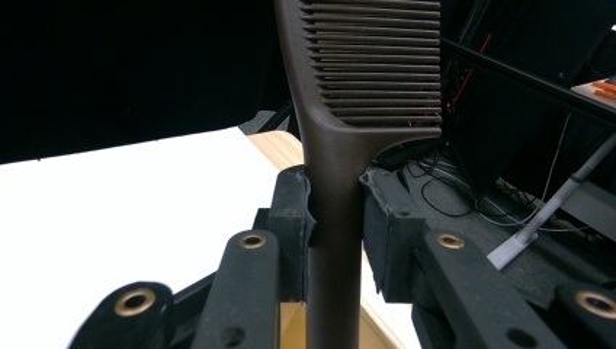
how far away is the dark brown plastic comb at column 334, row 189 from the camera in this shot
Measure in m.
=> 0.094 m
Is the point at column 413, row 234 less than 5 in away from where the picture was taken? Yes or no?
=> Yes
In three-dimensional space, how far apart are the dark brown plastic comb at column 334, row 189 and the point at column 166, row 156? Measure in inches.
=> 14.3 in
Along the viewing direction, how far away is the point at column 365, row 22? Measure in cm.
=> 9.2 cm
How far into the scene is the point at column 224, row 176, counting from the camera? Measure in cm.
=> 39.5 cm
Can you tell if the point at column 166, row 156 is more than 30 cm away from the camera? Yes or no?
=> Yes
